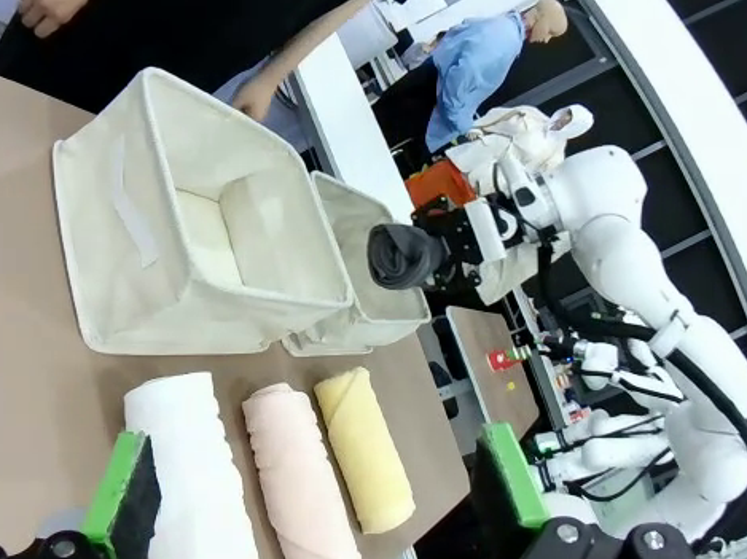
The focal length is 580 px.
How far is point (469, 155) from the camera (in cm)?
289.4
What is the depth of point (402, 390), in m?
1.024
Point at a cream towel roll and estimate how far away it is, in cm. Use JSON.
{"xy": [357, 429], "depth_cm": 70.6}
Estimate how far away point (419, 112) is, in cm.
236.8
